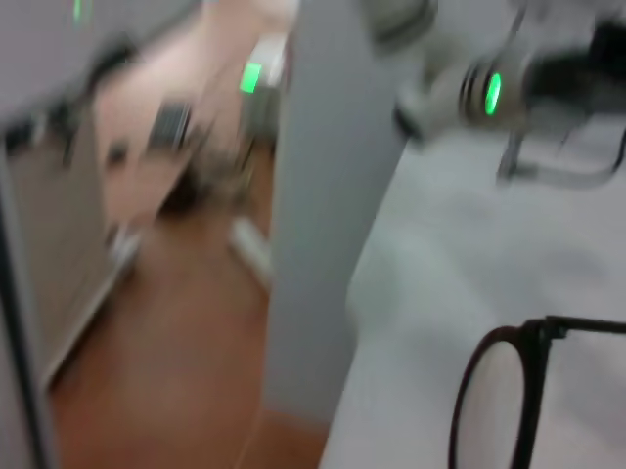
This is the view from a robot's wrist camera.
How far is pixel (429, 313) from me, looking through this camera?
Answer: Roughly 0.510 m.
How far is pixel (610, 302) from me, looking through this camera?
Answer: Roughly 0.555 m.
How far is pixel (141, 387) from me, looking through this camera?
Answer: Roughly 1.234 m.
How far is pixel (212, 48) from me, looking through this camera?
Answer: Roughly 2.420 m.
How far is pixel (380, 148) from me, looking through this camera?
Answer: Roughly 0.776 m.
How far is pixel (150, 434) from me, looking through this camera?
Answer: Roughly 1.147 m.
